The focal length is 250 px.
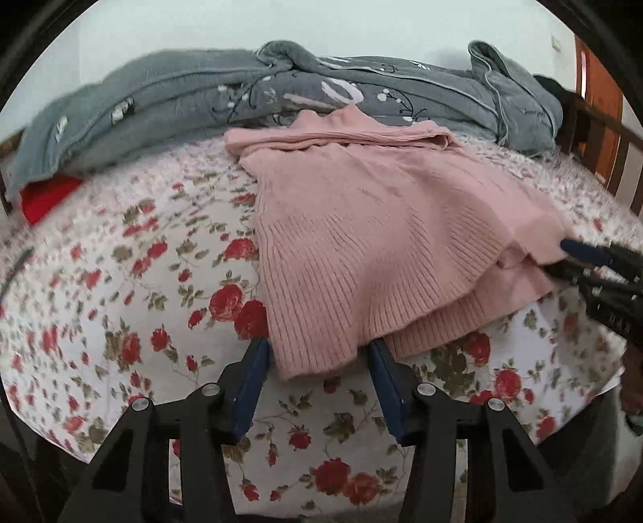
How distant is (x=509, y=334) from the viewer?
0.385 ft

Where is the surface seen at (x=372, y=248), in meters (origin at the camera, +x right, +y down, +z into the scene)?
(0.030, -0.017, 0.134)

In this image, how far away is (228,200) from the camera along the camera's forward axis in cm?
20.3

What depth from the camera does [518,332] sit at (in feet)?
0.384

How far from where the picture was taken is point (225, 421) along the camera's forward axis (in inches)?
2.48

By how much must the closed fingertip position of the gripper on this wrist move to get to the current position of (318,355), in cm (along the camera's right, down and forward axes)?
(0.1, 0.0, -2.3)

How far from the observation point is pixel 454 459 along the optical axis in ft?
0.143

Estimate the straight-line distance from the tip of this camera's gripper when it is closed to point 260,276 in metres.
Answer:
0.048

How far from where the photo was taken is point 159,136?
42.4 centimetres

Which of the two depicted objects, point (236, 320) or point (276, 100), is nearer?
point (236, 320)

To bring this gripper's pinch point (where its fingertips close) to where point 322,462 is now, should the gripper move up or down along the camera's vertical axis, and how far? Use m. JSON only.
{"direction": "down", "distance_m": 0.054}

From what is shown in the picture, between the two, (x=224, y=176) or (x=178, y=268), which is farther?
(x=224, y=176)

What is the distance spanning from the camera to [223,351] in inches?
4.63

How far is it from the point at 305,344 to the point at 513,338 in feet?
0.422

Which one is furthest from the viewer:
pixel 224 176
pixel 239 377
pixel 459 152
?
pixel 459 152

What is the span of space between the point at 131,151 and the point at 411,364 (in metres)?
0.716

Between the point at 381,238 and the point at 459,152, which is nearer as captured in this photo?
the point at 381,238

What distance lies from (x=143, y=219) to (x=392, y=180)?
0.238m

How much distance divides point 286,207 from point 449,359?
14.4cm

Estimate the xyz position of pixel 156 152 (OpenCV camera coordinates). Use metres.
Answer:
(-0.394, -0.311, 0.453)

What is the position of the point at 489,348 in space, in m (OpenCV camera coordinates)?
(0.101, 0.040, 0.116)

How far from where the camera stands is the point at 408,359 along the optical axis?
11.9 cm

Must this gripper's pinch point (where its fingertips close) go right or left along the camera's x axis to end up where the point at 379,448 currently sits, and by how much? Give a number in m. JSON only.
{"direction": "right", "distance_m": 0.031}

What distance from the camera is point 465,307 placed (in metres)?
0.117

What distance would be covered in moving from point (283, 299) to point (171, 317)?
69 millimetres

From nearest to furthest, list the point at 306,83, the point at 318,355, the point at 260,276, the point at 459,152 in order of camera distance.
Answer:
1. the point at 318,355
2. the point at 260,276
3. the point at 459,152
4. the point at 306,83

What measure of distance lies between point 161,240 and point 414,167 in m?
0.237
